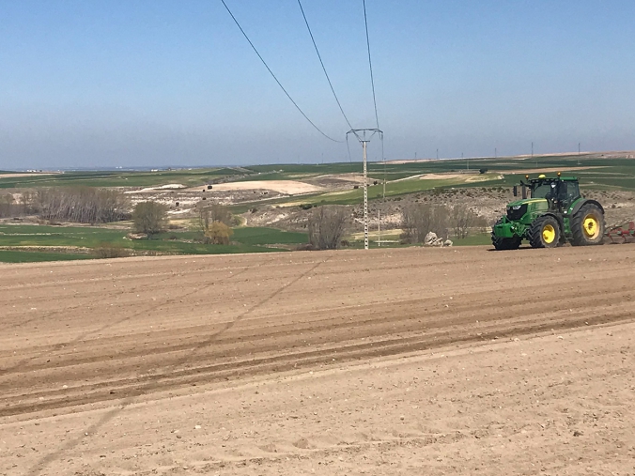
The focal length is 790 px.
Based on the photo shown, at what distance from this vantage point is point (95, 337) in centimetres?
1358

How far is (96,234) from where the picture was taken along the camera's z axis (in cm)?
5636

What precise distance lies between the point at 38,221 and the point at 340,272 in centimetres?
6206

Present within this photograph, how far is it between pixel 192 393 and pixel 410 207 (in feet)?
153

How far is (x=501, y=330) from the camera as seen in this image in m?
13.5

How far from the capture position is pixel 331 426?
8690 mm

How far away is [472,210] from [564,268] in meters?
40.3

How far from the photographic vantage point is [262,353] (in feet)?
40.4

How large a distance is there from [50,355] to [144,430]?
169 inches

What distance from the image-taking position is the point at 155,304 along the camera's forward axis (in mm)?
16774

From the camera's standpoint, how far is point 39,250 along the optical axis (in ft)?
142

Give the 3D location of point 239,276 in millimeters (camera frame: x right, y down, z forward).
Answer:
(-2045, 1005, 20723)

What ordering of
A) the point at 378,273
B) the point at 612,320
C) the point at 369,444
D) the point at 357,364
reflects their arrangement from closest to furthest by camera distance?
the point at 369,444
the point at 357,364
the point at 612,320
the point at 378,273

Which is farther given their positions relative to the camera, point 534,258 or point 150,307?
point 534,258

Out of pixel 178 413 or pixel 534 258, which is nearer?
pixel 178 413

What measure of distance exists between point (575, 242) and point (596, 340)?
12.9m

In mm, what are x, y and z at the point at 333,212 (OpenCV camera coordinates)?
(1088, -1673, 52444)

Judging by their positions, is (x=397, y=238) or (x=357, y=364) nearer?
(x=357, y=364)

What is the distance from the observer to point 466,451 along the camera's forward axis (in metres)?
7.89

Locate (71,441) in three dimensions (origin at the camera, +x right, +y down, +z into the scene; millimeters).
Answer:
(-2619, 2174, 8469)

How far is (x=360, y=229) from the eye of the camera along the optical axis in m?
57.3

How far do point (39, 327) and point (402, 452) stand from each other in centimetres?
902

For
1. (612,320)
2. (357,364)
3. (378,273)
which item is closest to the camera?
(357,364)
